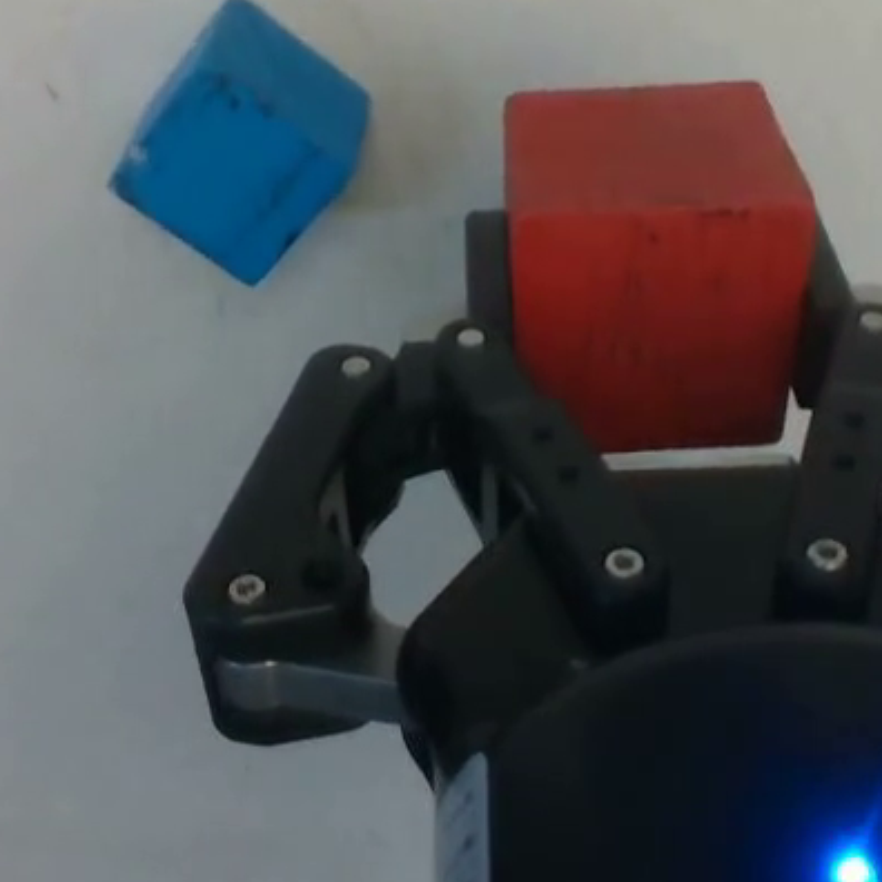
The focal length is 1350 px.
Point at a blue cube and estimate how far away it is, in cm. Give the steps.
Location: (243, 136)
Endpoints: (181, 238), (314, 52)
Size in pixels = √((314 - 181)² + (238 - 52)²) = 229 px
True size ≈ 6.7 cm
Depth = focal length · true size / size in pixels = 1350 · 6.7 / 229 = 39.5 cm
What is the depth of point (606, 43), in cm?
39.5
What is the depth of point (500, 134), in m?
0.413
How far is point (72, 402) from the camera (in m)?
0.479
